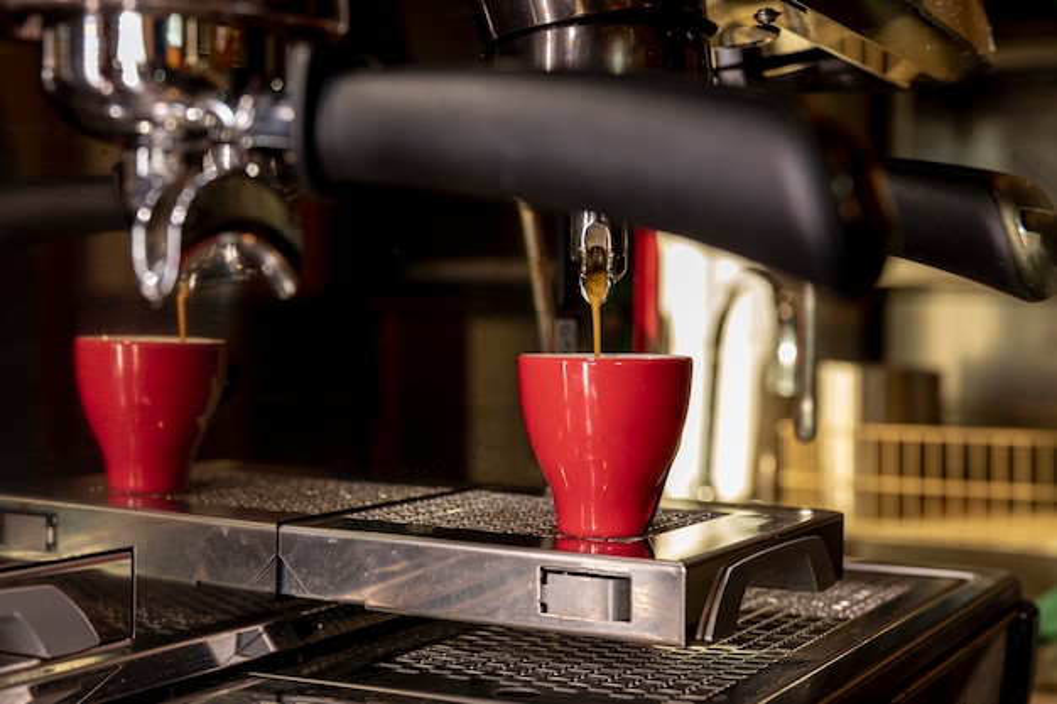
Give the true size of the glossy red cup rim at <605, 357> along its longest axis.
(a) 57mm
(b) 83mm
a
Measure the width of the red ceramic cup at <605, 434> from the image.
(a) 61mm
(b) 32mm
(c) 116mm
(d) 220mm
a
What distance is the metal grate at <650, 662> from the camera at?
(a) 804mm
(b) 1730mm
a
